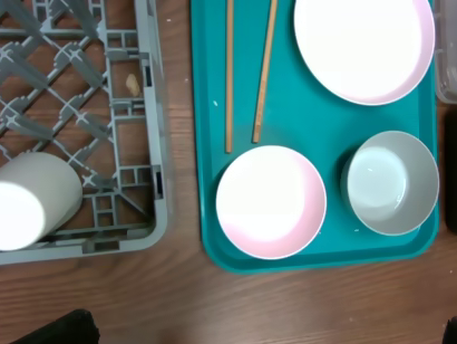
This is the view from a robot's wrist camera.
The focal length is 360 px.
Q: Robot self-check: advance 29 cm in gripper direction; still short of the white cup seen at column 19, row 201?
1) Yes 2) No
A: 2)
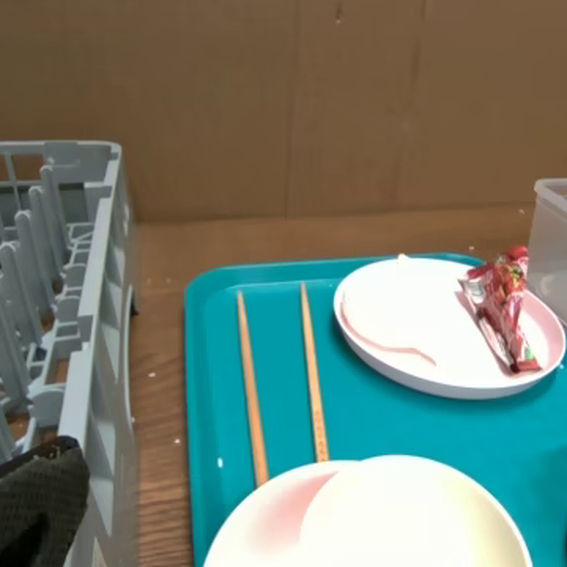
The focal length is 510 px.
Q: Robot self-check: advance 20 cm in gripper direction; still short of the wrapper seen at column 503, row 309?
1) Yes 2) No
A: 1)
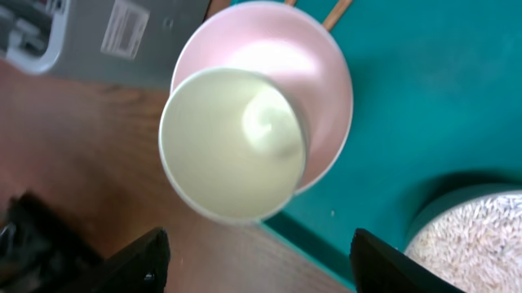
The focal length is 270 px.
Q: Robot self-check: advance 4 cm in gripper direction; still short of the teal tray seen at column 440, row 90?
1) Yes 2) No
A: 1)
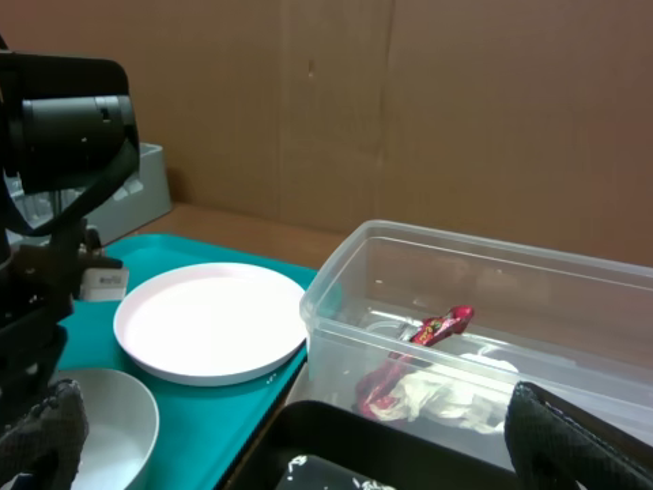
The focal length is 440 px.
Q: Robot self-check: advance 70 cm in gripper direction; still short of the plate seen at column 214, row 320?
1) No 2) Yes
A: 1)
